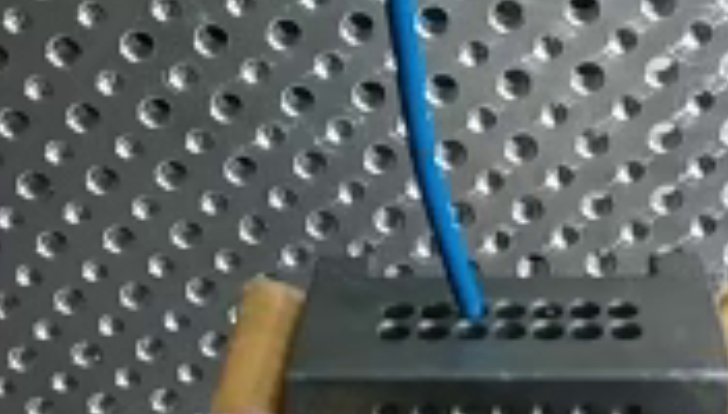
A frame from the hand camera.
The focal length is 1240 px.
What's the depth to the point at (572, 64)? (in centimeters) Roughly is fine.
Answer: It's roughly 33 cm from the lens.
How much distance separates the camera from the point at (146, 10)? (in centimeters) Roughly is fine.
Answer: 34 cm or so.
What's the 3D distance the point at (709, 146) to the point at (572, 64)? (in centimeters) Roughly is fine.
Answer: Roughly 5 cm in a straight line.
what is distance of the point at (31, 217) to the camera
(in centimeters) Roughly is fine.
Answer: Estimated at 37 cm.
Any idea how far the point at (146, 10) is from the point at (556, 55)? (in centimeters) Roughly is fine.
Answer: It comes to 11 cm.
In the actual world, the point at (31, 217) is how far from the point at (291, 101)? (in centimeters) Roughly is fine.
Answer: About 9 cm.
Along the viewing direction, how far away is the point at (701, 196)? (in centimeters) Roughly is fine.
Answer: About 34 cm from the camera.
